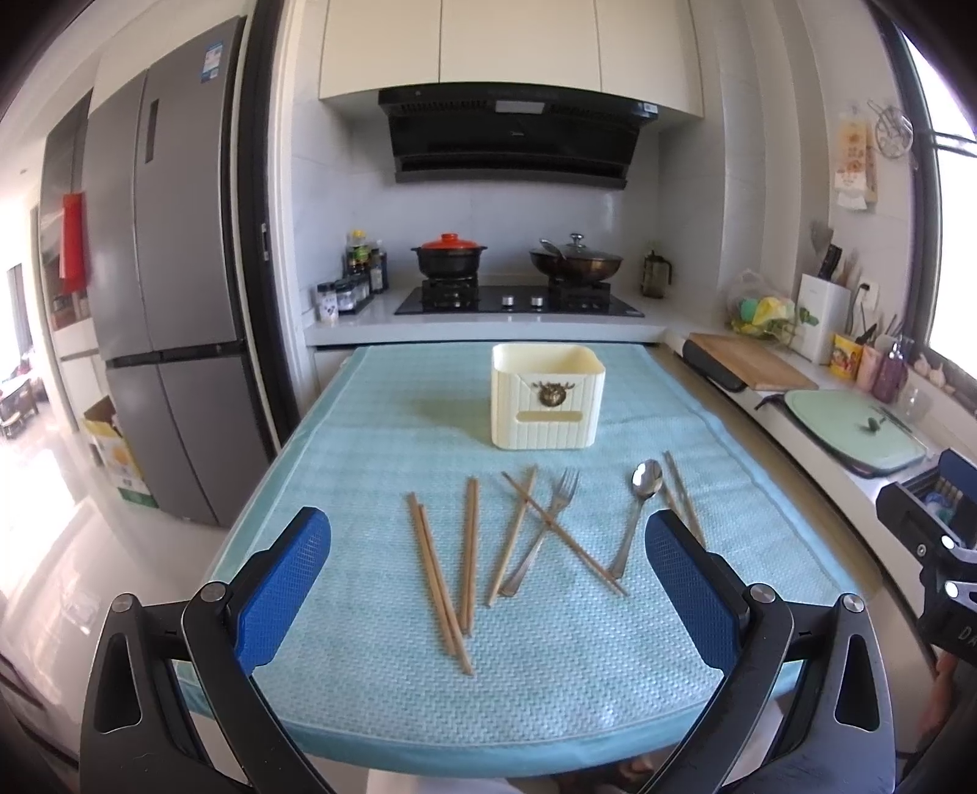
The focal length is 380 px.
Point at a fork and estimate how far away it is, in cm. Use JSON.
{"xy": [568, 484], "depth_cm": 47.4}
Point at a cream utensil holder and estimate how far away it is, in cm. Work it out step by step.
Position in the image: (548, 389)
Endpoints: (491, 396), (601, 396)
Size in the image = 601 - 491 = 110 px
Physical size: about 15.6 cm
Distance from the camera = focal length * physical size / size in the image = 380 * 15.6 / 110 = 53.9 cm
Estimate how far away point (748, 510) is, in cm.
41.1
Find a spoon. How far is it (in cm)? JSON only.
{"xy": [646, 480], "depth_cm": 46.2}
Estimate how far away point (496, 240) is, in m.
1.39
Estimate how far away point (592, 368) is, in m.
0.56
